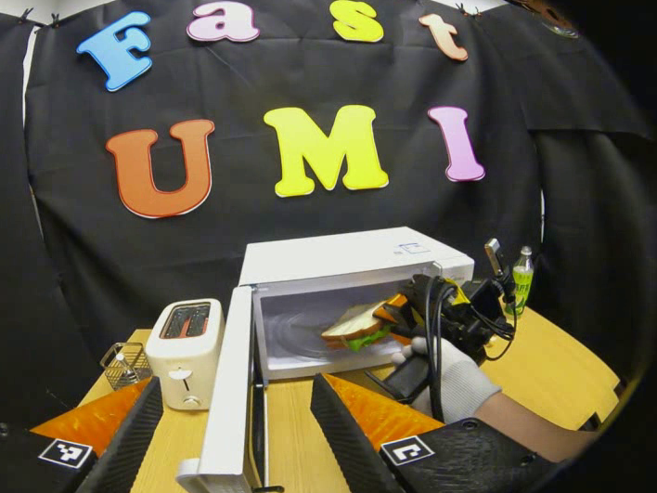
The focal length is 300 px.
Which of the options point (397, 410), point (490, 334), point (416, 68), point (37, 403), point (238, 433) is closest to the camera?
point (397, 410)

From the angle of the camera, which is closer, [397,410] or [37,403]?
[397,410]

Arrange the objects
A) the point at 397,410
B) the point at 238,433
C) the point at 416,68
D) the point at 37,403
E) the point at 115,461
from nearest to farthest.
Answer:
the point at 115,461 < the point at 397,410 < the point at 238,433 < the point at 37,403 < the point at 416,68

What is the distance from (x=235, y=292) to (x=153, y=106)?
25.35 inches

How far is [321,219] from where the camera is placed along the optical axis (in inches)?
32.22

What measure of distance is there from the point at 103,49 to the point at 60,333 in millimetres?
981

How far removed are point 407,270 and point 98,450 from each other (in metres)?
0.46

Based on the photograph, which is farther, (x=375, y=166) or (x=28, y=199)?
(x=375, y=166)

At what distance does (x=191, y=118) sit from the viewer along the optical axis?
0.66 m

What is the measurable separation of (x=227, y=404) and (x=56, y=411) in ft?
2.69

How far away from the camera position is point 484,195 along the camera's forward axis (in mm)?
905

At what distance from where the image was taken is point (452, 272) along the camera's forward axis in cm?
45.4

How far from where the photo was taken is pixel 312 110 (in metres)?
0.76

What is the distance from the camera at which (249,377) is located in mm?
218

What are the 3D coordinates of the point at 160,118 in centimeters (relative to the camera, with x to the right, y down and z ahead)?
(-41.9, -39.9, 62.6)

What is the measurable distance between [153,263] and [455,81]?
1199 millimetres

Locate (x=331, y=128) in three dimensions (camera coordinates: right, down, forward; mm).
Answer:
(27, -375, 784)

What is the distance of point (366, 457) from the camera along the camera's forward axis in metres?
0.07

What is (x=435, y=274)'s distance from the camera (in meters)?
0.46

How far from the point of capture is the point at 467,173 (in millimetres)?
898

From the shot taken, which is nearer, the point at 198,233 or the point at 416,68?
the point at 198,233

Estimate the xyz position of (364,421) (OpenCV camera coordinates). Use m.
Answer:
(0.020, 0.077, 0.099)

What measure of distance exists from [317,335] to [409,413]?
0.49 meters
